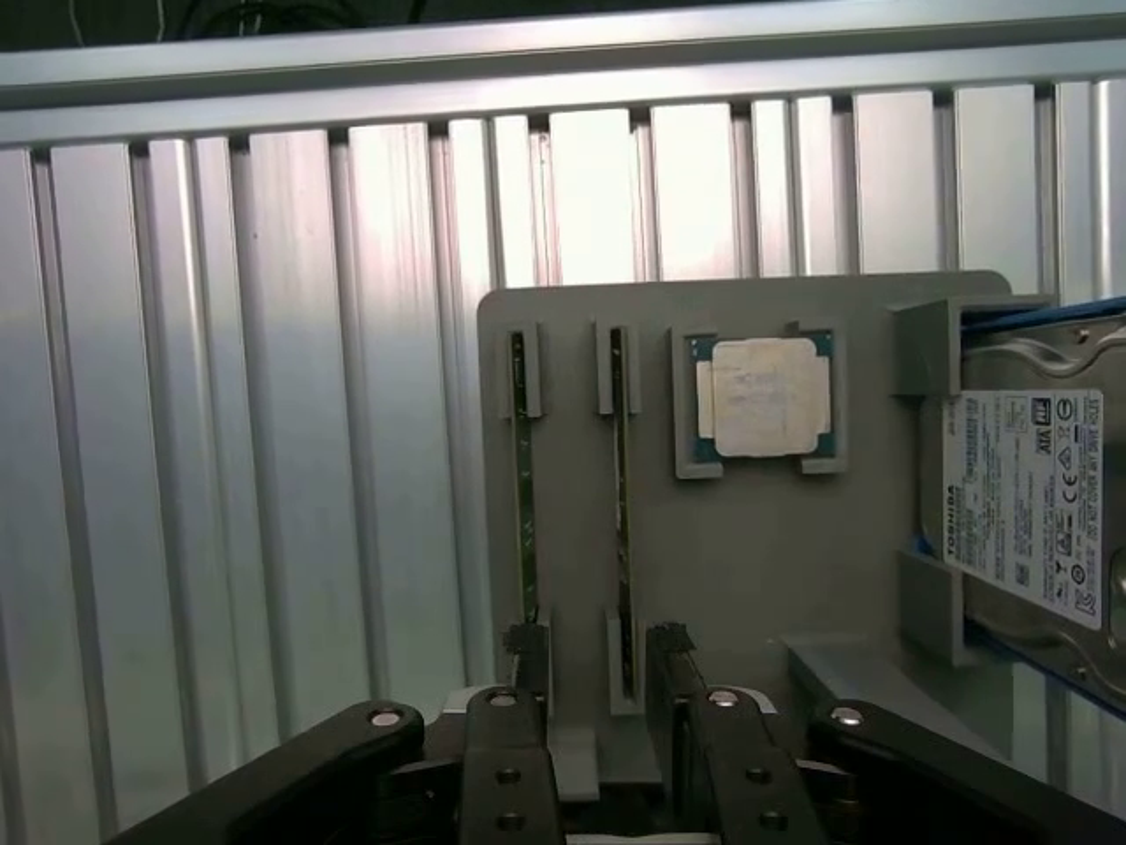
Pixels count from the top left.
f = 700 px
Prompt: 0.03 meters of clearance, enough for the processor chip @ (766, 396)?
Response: No

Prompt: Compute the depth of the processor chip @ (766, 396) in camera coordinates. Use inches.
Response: Looks like 10.0 inches.

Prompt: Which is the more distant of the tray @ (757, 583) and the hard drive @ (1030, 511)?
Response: Probably the tray.

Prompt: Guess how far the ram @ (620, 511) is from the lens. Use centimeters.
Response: Somewhere near 26.1 centimeters.

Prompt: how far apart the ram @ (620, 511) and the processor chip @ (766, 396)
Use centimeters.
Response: I'd say 6.9 centimeters.

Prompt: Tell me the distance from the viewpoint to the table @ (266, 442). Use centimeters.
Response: I'd say 28.0 centimeters.

